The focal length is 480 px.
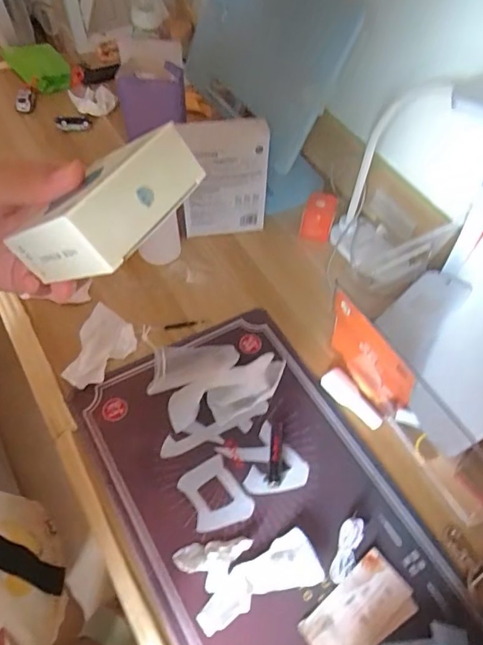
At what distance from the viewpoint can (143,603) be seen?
483mm

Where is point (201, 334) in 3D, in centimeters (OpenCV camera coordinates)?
(-5.5, 1.8, 67.2)

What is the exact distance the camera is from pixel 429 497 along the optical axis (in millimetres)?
546

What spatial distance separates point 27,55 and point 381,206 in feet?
2.605

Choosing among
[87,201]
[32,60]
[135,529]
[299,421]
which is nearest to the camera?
[87,201]

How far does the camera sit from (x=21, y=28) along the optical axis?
1.297 metres

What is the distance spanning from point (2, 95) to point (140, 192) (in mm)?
1013

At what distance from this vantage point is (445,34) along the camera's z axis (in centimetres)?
60.6

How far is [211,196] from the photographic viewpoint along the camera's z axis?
71.1 centimetres

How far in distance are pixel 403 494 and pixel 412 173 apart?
1.546 feet

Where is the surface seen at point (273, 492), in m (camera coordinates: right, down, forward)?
(0.038, 0.199, 0.551)

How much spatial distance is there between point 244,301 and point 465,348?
30.4 cm

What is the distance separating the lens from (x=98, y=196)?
188mm

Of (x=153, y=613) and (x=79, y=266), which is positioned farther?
(x=153, y=613)

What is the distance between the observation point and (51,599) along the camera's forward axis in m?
0.536

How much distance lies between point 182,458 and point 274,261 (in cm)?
34.7

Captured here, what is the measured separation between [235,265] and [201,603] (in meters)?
0.471

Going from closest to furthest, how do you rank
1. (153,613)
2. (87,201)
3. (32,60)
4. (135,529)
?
(87,201)
(153,613)
(135,529)
(32,60)

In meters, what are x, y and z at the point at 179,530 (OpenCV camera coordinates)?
(-0.069, 0.232, 0.526)

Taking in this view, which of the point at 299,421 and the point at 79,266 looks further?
the point at 299,421

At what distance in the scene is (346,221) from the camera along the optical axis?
2.507 feet

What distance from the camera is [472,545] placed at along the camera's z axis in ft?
1.683

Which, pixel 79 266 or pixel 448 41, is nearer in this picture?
pixel 79 266
